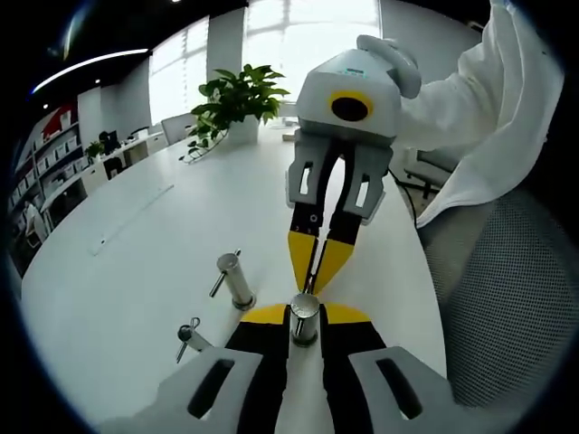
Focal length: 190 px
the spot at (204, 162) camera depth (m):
0.573
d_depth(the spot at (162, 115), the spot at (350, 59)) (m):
2.473
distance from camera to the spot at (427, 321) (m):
0.157
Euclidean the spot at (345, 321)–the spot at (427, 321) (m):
0.153
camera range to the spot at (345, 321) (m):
0.083
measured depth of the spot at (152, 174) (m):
0.529
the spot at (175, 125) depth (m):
1.198
